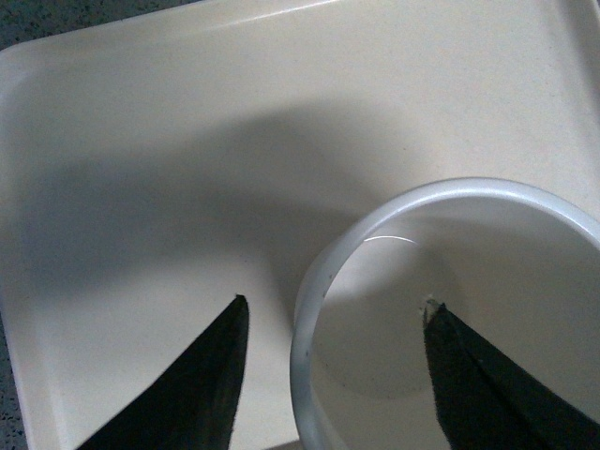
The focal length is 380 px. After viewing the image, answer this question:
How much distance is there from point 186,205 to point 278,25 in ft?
0.323

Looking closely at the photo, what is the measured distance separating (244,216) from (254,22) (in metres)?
0.096

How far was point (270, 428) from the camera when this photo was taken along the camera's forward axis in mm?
157

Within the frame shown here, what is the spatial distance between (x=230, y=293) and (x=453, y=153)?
0.399 ft

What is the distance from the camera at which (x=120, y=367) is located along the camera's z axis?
161 millimetres

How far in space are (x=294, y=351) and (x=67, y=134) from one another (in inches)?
6.19

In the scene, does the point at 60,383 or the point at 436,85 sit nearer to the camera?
the point at 60,383

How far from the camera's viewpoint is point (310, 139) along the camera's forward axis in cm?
17.4

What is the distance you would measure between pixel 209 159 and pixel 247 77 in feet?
0.144

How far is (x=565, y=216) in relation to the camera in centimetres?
8.4

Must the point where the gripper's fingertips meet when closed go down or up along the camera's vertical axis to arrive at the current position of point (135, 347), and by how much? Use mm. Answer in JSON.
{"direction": "down", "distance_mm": 30}

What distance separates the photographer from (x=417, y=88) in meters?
0.179

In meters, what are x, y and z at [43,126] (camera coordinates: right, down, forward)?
(-0.119, -0.048, 0.172)

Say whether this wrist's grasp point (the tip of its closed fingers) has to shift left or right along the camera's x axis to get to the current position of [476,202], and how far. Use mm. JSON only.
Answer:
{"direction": "right", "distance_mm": 35}

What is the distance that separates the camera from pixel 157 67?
177 millimetres

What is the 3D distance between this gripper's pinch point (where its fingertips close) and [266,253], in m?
0.071

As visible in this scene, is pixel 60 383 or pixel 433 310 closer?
pixel 433 310

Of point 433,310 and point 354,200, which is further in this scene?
point 354,200

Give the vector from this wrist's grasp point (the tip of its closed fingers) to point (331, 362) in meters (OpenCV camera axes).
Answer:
(0.005, 0.035, 0.059)

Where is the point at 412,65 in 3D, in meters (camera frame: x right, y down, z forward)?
(0.055, -0.080, 0.180)

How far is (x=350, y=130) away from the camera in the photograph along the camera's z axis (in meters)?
0.175

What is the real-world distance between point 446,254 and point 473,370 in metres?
0.094

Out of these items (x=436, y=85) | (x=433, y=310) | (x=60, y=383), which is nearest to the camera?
(x=433, y=310)

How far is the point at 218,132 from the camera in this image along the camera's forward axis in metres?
0.174

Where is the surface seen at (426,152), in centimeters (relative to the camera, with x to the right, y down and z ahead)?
(5.9, -3.7, 17.5)

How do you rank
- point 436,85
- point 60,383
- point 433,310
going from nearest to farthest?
1. point 433,310
2. point 60,383
3. point 436,85

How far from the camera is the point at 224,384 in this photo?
0.262ft
